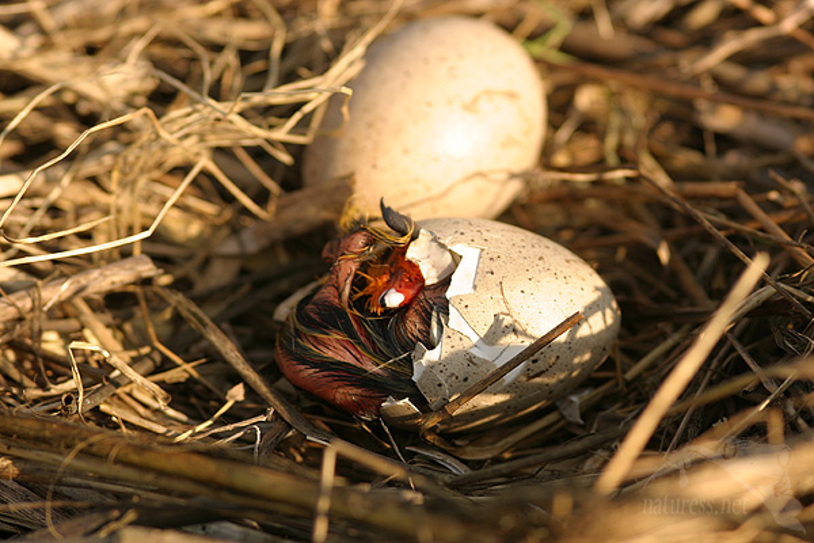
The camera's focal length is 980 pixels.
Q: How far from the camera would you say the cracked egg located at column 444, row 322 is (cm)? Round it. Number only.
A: 14
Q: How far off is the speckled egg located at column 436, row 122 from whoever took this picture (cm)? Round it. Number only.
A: 17
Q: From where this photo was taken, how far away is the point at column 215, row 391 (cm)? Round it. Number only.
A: 16
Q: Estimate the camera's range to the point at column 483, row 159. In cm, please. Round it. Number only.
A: 17
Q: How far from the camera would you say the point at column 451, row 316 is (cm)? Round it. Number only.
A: 14
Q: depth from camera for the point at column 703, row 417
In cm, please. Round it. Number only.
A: 14
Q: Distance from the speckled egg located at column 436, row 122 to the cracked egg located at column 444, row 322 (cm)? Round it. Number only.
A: 4
